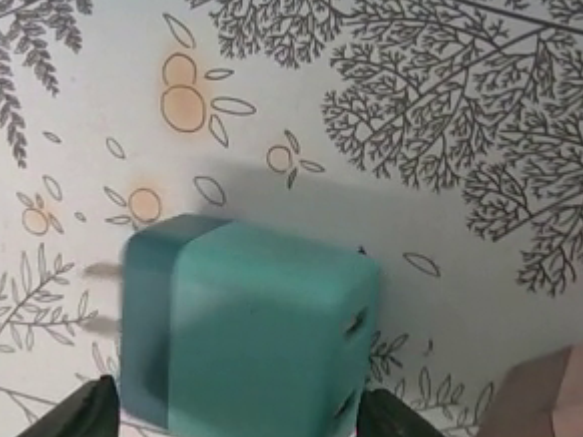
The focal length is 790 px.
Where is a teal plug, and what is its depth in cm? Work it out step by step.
Location: (249, 321)
Opposite edges: (122, 307), (366, 372)
Size in pixels = √((366 − 122)² + (372 − 307)²) = 253 px
Actual size ≈ 4.9 cm
Depth = focal length × actual size / size in pixels = 790 × 4.9 / 253 = 15.3 cm
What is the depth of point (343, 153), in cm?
15.3
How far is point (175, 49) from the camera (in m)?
0.17
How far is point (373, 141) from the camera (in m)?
0.15
